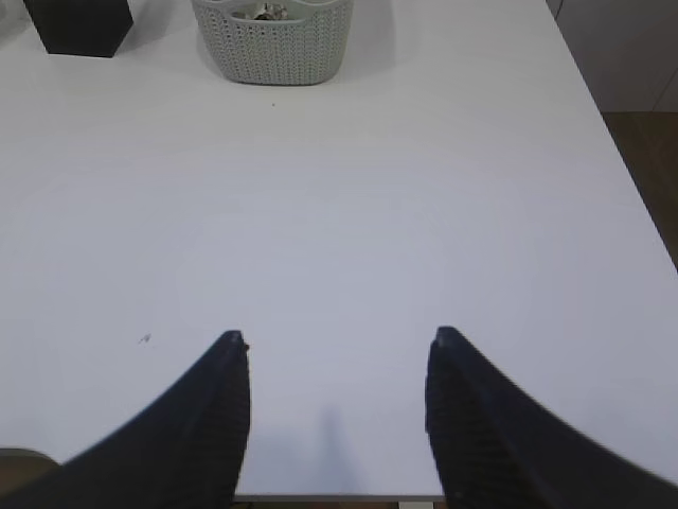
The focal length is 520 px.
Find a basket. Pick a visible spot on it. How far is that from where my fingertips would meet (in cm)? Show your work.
Where the fingertips would meet: pixel (335, 343), depth ≈ 12.1 cm
Basket: pixel (298, 50), depth ≈ 48.9 cm
Ahead = object depth - fingertip depth = 48.9 - 12.1 = 36.8 cm
Right of the fingertips ≈ -3.9 cm
Down from the fingertips ≈ -19.8 cm
Total distance = √(ahead² + right² + down²) = √(36.8² + (-3.9)² + (-19.8)²) = 42.0 cm
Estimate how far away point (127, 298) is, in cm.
37.5
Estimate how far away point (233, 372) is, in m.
0.10
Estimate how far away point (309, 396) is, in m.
0.33
